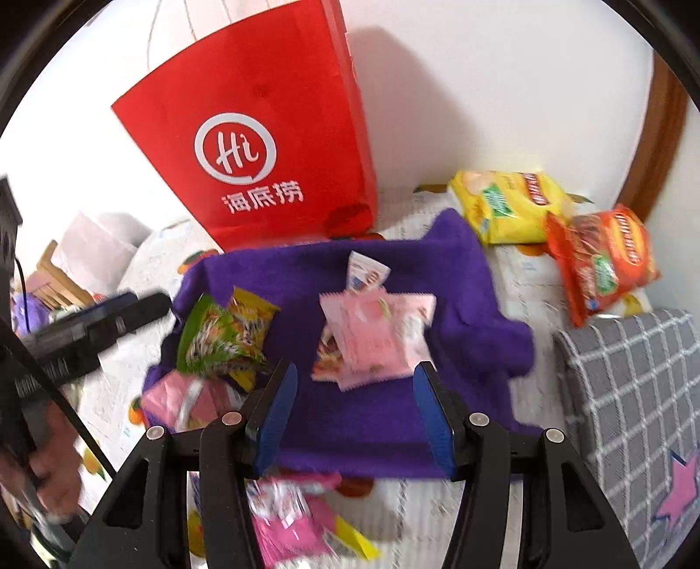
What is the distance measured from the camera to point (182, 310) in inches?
10.49

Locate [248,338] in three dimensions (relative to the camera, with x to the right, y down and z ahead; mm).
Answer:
(-92, 35, 220)

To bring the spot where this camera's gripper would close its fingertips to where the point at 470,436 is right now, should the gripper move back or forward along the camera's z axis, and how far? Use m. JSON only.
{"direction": "back", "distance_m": 0.060}

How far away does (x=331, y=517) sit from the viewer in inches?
5.36

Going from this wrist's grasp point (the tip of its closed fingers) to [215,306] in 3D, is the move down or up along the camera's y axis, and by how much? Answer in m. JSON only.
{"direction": "up", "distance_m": 0.029}

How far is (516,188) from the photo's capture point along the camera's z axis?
0.259 m

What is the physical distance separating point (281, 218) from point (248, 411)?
0.254 meters

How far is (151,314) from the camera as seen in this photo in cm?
12.1

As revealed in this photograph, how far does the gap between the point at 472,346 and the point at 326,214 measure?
20.1 centimetres

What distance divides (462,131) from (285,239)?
10.88 inches

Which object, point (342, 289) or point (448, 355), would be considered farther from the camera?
point (342, 289)

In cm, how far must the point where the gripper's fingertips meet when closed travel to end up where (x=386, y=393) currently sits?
9.8

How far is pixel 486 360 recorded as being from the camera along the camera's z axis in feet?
0.622

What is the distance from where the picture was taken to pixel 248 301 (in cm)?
23.9

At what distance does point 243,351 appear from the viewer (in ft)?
0.630

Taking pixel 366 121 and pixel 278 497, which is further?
pixel 366 121

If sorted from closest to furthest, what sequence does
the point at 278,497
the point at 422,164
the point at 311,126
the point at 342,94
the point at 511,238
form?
the point at 278,497
the point at 342,94
the point at 311,126
the point at 511,238
the point at 422,164

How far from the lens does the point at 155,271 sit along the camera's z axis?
0.378 meters

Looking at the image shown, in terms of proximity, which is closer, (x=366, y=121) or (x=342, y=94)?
(x=342, y=94)

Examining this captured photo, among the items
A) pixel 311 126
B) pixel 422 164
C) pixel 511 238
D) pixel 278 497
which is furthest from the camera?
pixel 422 164

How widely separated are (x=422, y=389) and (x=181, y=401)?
18.2cm

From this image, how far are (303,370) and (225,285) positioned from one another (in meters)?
0.153

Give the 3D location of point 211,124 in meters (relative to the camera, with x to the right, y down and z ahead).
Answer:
(-0.126, -0.153, 0.175)

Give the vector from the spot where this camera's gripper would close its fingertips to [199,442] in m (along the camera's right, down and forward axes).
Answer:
(-0.051, 0.010, -0.063)

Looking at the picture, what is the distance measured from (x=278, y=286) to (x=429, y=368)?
0.224 metres

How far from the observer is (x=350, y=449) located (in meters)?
0.191

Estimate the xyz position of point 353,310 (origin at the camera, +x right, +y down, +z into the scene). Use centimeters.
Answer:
(-0.1, 1.0, 21.4)
